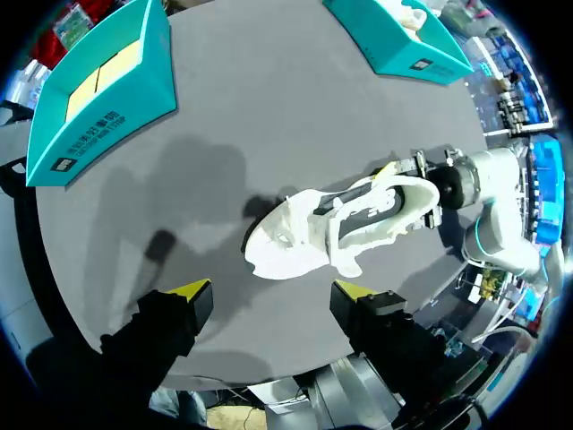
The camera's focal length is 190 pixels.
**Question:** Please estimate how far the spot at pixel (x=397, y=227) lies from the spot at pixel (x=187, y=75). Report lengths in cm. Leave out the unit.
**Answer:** 43

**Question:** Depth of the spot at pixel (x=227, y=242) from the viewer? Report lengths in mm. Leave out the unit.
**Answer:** 291

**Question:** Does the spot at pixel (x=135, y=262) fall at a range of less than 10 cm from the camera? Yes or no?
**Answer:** No.

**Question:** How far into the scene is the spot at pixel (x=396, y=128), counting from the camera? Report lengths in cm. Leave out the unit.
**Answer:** 31

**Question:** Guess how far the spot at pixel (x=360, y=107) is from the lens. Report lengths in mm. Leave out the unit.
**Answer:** 296

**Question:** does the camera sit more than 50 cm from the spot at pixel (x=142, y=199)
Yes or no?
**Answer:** No.

